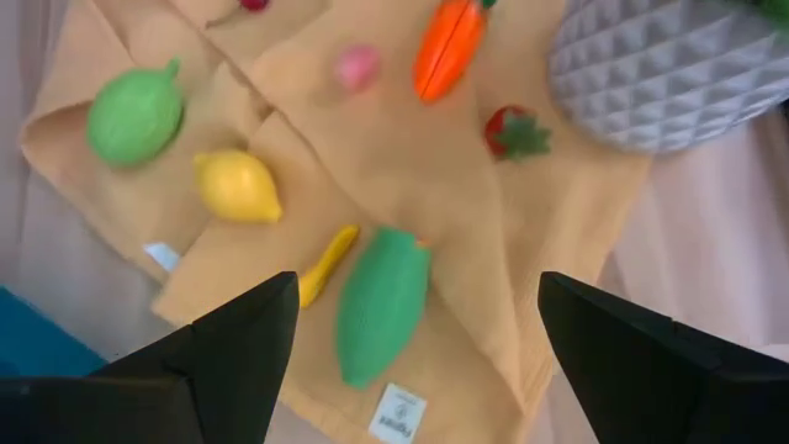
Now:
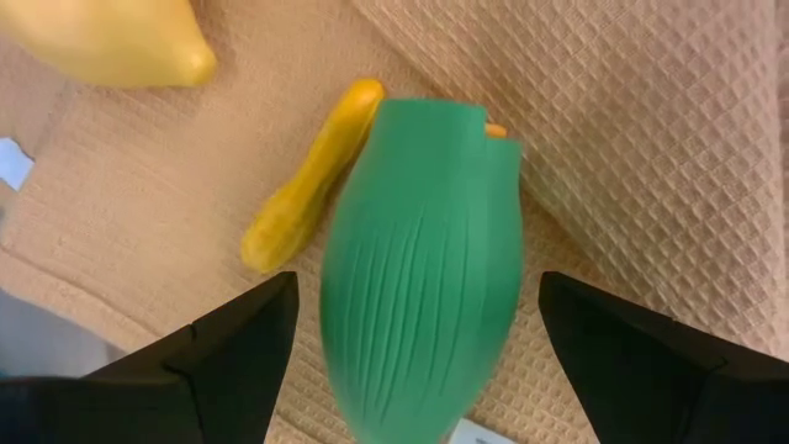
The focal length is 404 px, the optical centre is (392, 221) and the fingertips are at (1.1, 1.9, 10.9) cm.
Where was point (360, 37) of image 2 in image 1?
[346, 207]
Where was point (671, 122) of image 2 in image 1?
[467, 244]
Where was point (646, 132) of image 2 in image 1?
[459, 248]
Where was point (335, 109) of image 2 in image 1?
[337, 235]
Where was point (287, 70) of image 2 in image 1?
[312, 219]
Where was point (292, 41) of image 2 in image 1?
[316, 207]
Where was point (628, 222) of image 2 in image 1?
[455, 284]
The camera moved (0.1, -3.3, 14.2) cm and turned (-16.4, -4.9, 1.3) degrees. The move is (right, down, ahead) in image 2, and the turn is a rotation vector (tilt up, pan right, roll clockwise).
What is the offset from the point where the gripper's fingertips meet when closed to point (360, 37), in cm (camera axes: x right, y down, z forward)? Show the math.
In image 1: (346, 207)
Lens distortion: small
With the camera's turn undone = (346, 207) rotated by (16.4, 4.9, -1.3) degrees = (378, 88)
Parallax in y = 88 − 37 = 51 px
Pixels from centre = 88 − 221 = -133 px
Depth = (focal length × move down − pixels from centre × move ahead) ÷ parallax = (404 × (-3.3) − (-133) × 14.2) ÷ 51 = (-1333.2 − (-1888.6)) ÷ 51 = 555.4 ÷ 51 = 10.9 cm
Right of the camera = (x − centre x) × depth ÷ focal length = (360 − 392) × 10.9 ÷ 404 = -0.9 cm
Down from the camera = (y − centre y) × depth ÷ focal length = (37 − 221) × 10.9 ÷ 404 = -5.0 cm
Offset = (right, down, depth) − fingertips = (-0.9, -5.0, 10.9) − (1.1, 1.9, 10.9) = (-2.0, -6.9, 0.0) cm
Between the fingers? no
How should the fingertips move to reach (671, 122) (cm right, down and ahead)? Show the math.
In image 1: (467, 244)
Lens distortion: small
With the camera's turn undone = (467, 244) rotated by (16.4, 4.9, -1.3) degrees = (505, 124)
Parallax in x = 505 − 671 = -166 px
Pixels from centre = 505 − 392 = 113 px
Depth = (focal length × move right − pixels from centre × move ahead) ÷ parallax = (404 × 0.1 − 113 × 14.2) ÷ (-166) = (40.4 − 1604.6) ÷ (-166) = -1564.2 ÷ (-166) = 9.4 cm
Right of the camera = (x − centre x) × depth ÷ focal length = (671 − 392) × 9.4 ÷ 404 = 6.5 cm
Down from the camera = (y − centre y) × depth ÷ focal length = (122 − 221) × 9.4 ÷ 404 = -2.3 cm
Offset = (right, down, depth) − fingertips = (6.5, -2.3, 9.4) − (1.1, 1.9, 10.9) = (5.4, -4.2, -1.5) cm
Between the fingers? no
